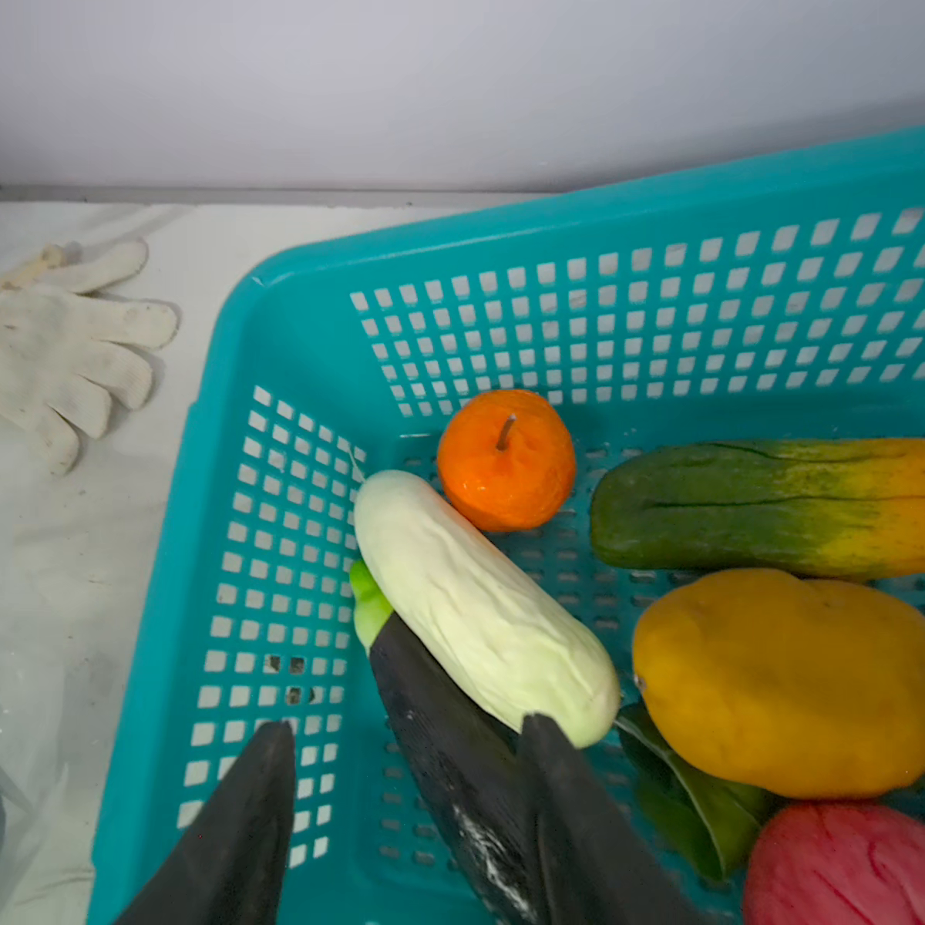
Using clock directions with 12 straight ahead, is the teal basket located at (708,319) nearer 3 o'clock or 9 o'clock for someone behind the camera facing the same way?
3 o'clock
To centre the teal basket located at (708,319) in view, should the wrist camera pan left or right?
right
